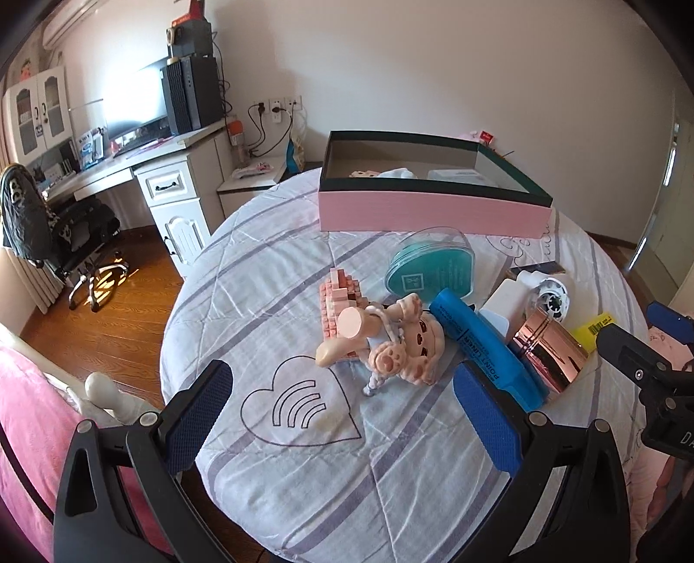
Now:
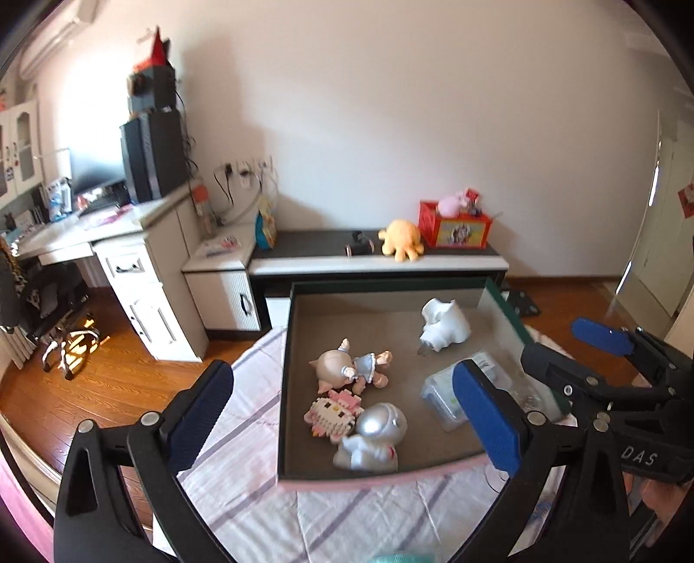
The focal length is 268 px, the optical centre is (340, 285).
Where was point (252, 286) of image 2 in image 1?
hidden
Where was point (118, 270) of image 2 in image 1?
[158, 188]
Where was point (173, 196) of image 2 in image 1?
[212, 126]
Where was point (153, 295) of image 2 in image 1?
[190, 210]
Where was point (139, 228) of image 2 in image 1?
[183, 146]
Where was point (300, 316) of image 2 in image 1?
[334, 159]
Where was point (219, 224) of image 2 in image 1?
[252, 156]
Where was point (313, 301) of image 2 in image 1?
[345, 145]
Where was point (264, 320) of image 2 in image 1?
hidden
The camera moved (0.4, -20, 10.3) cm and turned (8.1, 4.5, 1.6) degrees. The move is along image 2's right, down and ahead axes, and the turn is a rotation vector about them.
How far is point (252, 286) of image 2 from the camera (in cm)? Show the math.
In image 1: hidden, so can't triangulate
Depth by eye: about 106.7 cm
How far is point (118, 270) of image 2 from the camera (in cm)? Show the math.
In image 1: (158, 188)
Lens distortion: too large to triangulate
Depth by eye: about 76.4 cm
